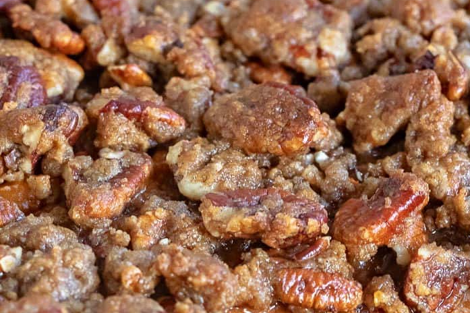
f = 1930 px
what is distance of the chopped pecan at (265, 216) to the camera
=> about 442 mm
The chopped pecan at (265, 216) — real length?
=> about 29 mm
